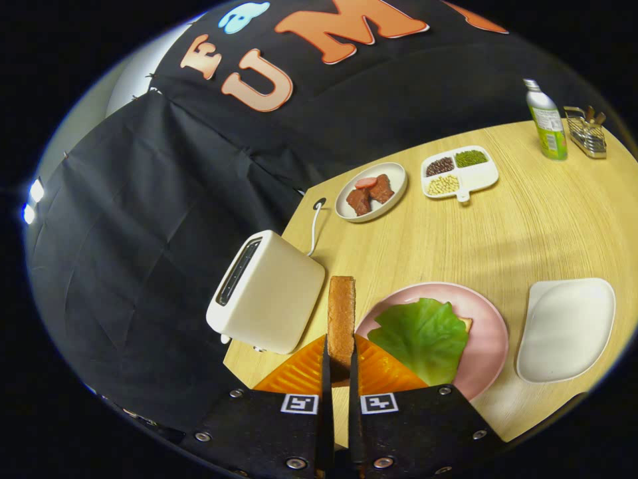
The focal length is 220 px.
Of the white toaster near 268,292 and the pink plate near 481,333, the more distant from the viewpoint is the white toaster.
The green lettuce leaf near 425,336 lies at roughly 207 millimetres from the camera.
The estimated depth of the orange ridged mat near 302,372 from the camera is 89 millimetres.
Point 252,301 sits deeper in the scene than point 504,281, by 117 millimetres.
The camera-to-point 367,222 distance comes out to 460 millimetres.
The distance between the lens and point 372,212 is 426 millimetres.
